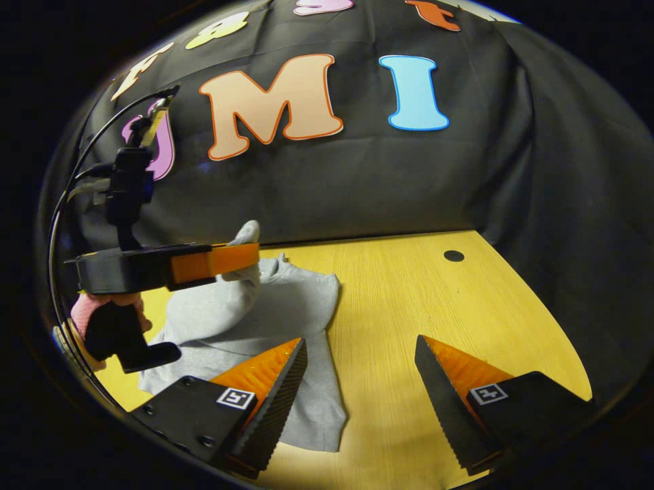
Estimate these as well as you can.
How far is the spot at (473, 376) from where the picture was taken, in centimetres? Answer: The spot at (473, 376) sits about 7.1 centimetres away.
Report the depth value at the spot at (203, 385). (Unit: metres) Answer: About 0.068 metres.
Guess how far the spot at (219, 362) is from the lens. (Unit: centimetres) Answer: 29.6 centimetres from the camera.
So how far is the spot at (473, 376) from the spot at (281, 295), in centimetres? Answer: Close to 38.9 centimetres.
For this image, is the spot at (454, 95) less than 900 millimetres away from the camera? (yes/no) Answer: Yes
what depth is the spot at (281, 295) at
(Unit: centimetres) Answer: I'd say 42.1 centimetres.
